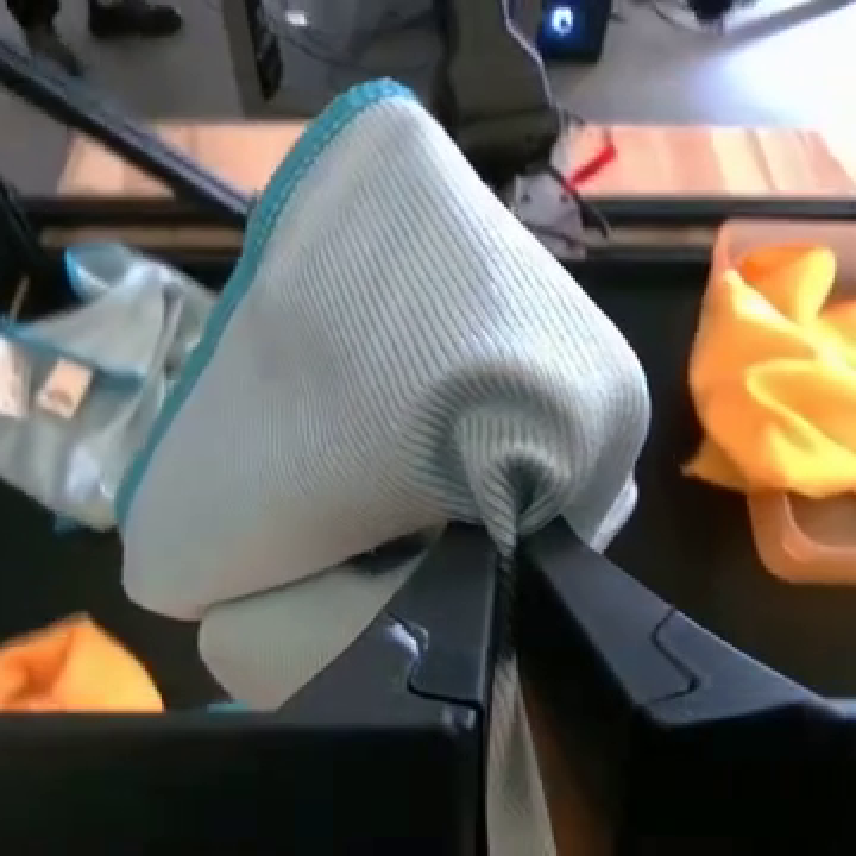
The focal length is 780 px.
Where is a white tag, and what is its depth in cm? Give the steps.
Pixel: (5, 376)
Opposite edges: (3, 414), (9, 341)
Span in the image = sqrt((9 - 3)**2 + (414 - 341)**2) = 73 px
Real span ~ 5.0 cm
Depth = focal length * real span / span in the image = 780 * 5.0 / 73 = 53.4 cm
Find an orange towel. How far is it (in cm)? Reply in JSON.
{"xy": [845, 405], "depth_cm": 47.1}
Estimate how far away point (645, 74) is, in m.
2.218
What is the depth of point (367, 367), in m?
0.100
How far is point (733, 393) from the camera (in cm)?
45.8
